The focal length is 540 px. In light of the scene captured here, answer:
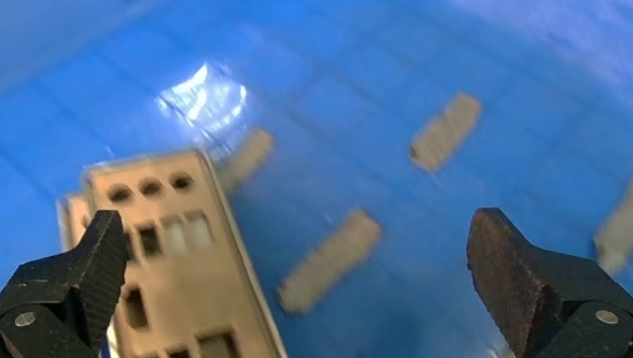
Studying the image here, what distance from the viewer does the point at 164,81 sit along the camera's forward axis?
0.800 feet

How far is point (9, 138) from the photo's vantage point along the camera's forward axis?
8.47 inches

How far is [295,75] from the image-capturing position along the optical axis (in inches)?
10.02

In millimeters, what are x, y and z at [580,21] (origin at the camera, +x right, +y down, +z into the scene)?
(132, -80, 291)

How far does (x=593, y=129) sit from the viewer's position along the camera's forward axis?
25.0cm

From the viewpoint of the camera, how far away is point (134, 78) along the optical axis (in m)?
0.242

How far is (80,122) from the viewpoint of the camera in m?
0.225

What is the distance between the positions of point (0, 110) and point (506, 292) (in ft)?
0.695

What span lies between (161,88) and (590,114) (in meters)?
0.193

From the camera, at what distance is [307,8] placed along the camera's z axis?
28.4 cm

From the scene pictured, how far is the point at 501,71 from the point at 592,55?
0.156 ft

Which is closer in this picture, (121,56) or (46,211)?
(46,211)

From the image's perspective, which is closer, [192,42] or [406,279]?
[406,279]

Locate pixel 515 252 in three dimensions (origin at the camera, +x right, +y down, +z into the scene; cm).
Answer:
(4.8, 1.8, 13.7)

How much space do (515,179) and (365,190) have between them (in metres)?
0.063

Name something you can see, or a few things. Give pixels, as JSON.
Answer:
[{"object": "plate", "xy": [189, 296]}]

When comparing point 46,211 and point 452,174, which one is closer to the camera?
point 46,211

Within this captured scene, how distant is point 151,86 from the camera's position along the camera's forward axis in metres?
0.241
